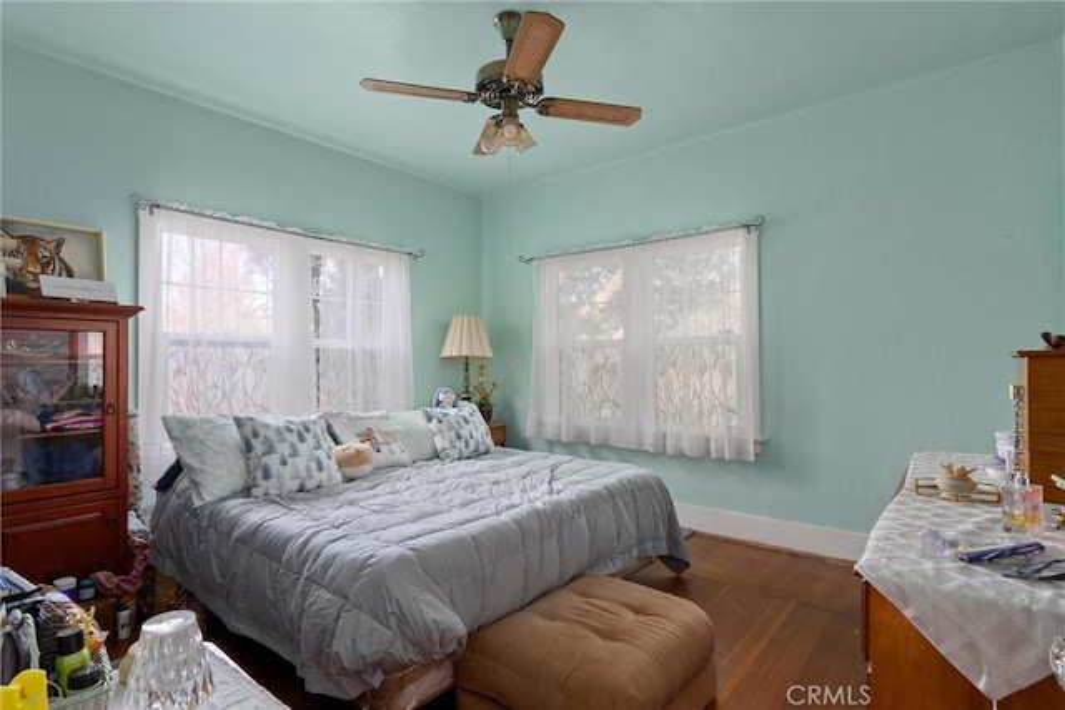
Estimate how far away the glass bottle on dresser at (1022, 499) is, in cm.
131.7
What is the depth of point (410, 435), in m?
3.260
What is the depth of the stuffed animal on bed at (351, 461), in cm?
274.6
